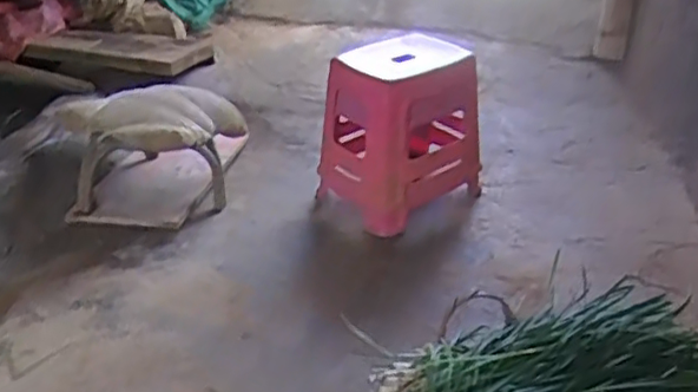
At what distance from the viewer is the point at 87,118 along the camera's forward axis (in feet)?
5.921

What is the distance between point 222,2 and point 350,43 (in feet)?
1.746

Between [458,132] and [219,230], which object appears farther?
[458,132]

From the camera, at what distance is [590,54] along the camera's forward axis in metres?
2.648

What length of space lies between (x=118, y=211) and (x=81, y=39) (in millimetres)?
918

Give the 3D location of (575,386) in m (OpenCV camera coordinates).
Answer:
(0.235, 0.198, 0.738)

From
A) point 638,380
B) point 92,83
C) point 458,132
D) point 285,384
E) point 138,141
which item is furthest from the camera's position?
point 92,83

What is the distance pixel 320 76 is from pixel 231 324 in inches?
57.40

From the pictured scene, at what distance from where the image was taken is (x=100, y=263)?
1.659 m

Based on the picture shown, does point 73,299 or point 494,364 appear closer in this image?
point 494,364

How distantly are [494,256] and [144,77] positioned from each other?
1.282m

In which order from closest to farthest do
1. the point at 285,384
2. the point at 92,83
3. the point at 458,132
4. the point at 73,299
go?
the point at 285,384
the point at 73,299
the point at 458,132
the point at 92,83

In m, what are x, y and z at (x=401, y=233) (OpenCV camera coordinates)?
(0.130, 0.092, 1.766)

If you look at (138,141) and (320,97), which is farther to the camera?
(320,97)

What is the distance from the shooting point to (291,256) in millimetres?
1619

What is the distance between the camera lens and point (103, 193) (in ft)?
5.843

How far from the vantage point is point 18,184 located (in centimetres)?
168.7

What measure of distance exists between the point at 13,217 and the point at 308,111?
1.015 metres

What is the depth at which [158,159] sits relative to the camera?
78.65 inches

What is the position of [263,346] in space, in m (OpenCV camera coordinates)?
(-0.162, 0.286, 1.353)

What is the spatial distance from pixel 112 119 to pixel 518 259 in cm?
106.2

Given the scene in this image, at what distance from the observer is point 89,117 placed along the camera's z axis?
1.806 metres

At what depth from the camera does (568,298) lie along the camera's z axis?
57.50 inches
